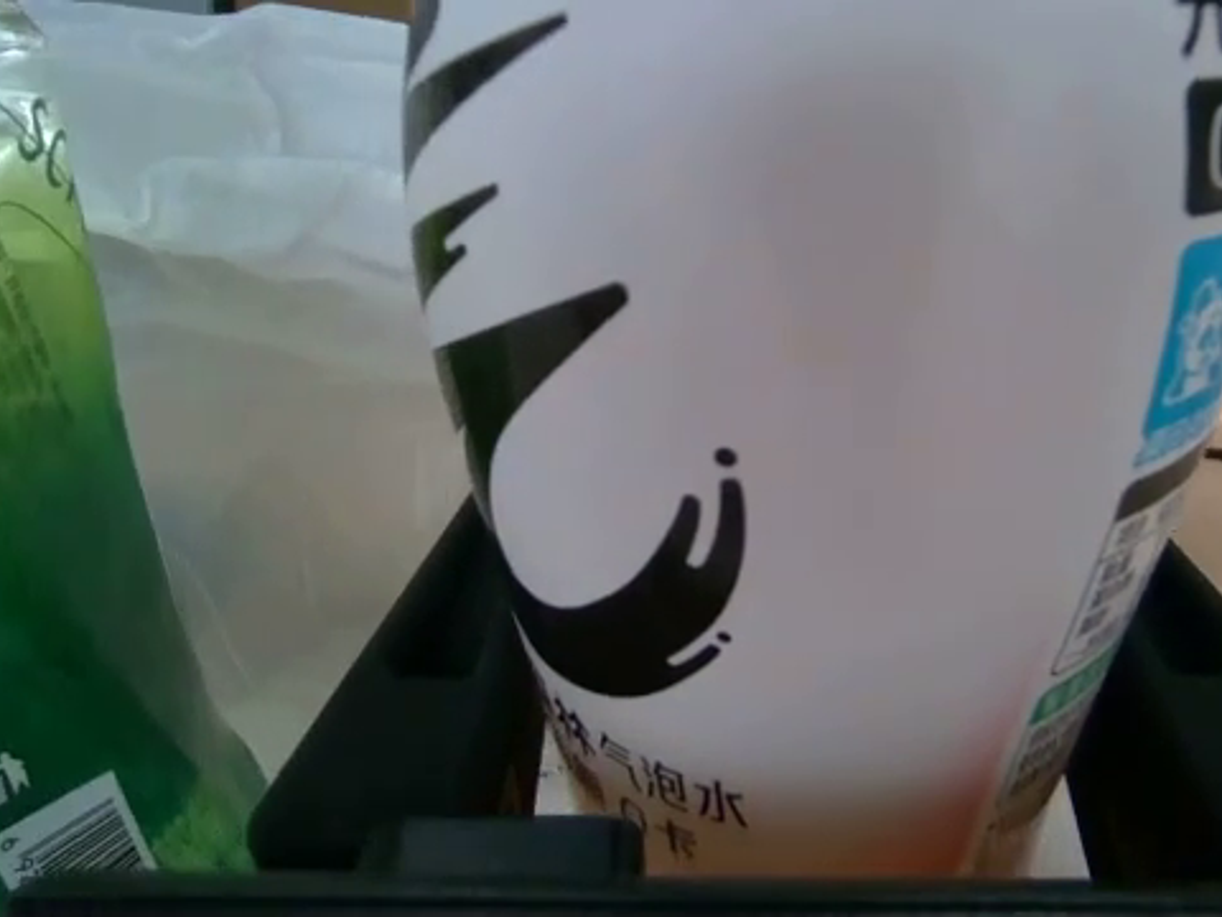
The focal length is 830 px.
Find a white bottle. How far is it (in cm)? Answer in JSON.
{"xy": [833, 383], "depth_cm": 5.3}
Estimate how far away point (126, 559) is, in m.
0.11
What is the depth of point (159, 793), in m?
0.12
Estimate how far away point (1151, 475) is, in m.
0.06
